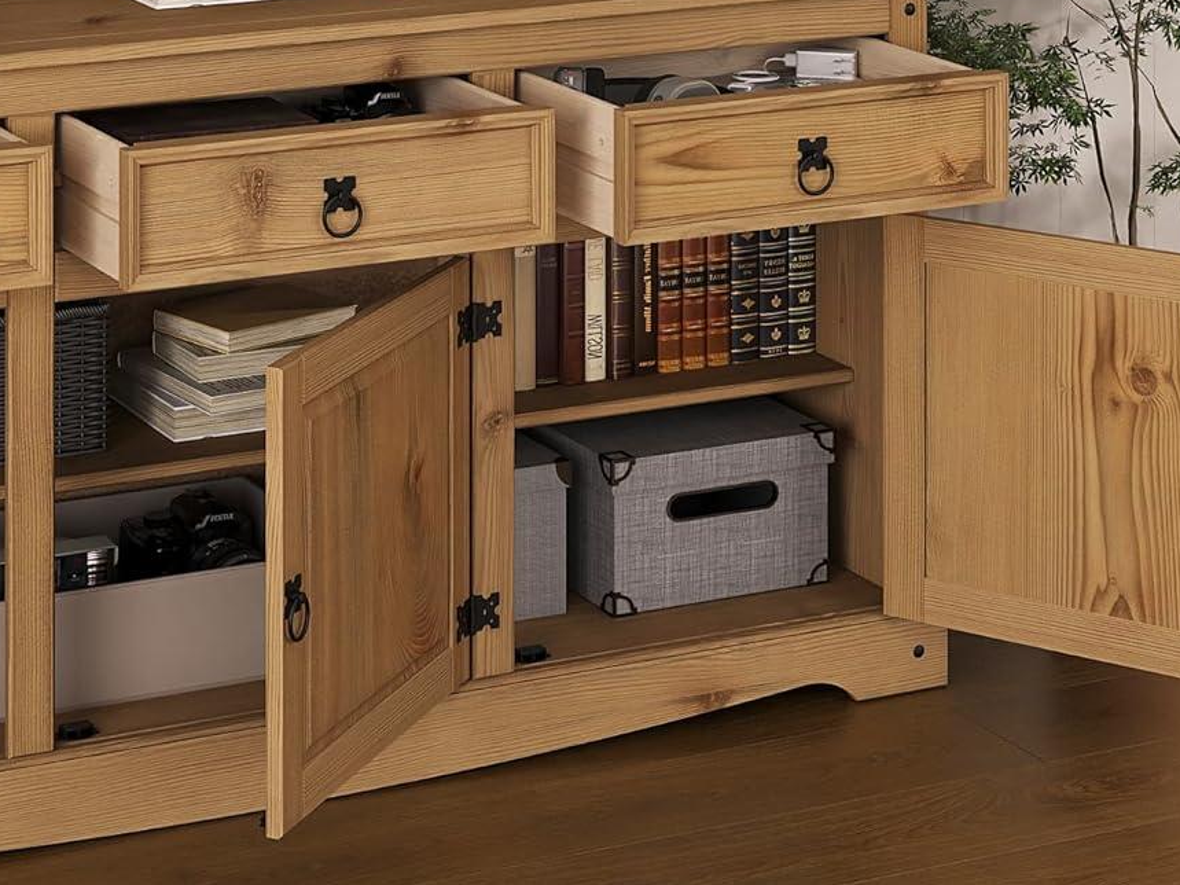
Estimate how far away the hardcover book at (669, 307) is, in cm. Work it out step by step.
Edge pixels: (669, 241), (668, 373)
True size ≈ 15.2 cm
Apparent size = sqrt((669 - 668)^2 + (373 - 241)^2) = 132 px
Focal length ≈ 2880 px
Distance from the camera = focal length * true size / apparent size = 2880 * 15.2 / 132 = 331.6 cm
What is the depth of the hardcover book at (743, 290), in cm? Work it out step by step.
Edge pixels: (743, 233), (744, 361)
True size ≈ 15.0 cm
Apparent size = sqrt((744 - 743)^2 + (361 - 233)^2) = 128 px
Distance from the camera = focal length * true size / apparent size = 2880 * 15.0 / 128 = 337.5 cm
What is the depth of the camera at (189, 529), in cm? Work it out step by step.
Edge pixels: (116, 543), (259, 522)
True size ≈ 16.0 cm
Apparent size = sqrt((259 - 116)^2 + (543 - 522)^2) = 145 px
Distance from the camera = focal length * true size / apparent size = 2880 * 16.0 / 145 = 317.8 cm
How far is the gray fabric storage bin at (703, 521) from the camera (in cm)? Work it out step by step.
Edge pixels: (568, 523), (831, 485)
True size ≈ 30.9 cm
Apparent size = sqrt((831 - 568)^2 + (523 - 485)^2) = 266 px
Distance from the camera = focal length * true size / apparent size = 2880 * 30.9 / 266 = 334.6 cm
